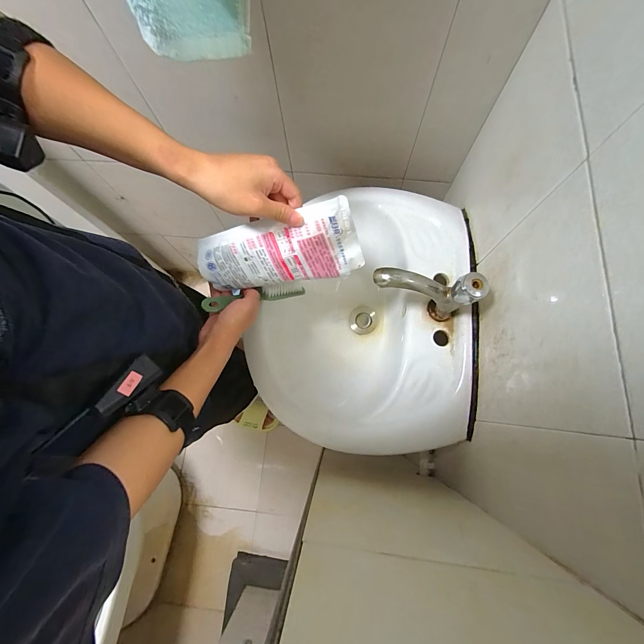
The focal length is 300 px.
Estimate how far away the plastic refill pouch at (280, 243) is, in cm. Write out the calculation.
Edges: (199, 273), (356, 230)
Real span ≈ 21.8 cm
Span in pixels = √((356 - 199)² + (273 - 230)²) = 163 px
Depth = focal length · real span / span in pixels = 300 · 21.8 / 163 = 40.1 cm
